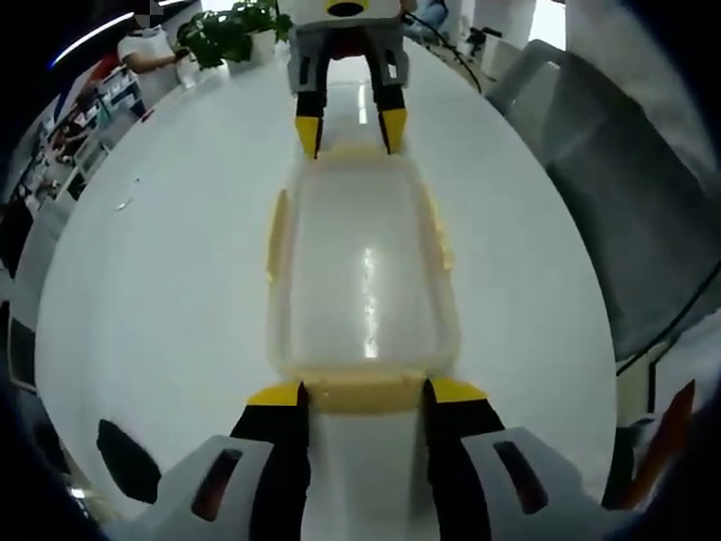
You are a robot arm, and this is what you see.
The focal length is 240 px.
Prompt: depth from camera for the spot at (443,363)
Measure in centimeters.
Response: 12.8 cm.

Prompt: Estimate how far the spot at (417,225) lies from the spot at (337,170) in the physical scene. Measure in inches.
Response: 3.5 in.

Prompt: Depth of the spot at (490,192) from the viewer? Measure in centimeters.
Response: 18.7 cm.

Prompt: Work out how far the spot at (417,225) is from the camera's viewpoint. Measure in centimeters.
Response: 17.3 cm.

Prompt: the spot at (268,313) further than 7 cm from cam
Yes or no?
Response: Yes.

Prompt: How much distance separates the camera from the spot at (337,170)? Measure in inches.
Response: 7.9 in.

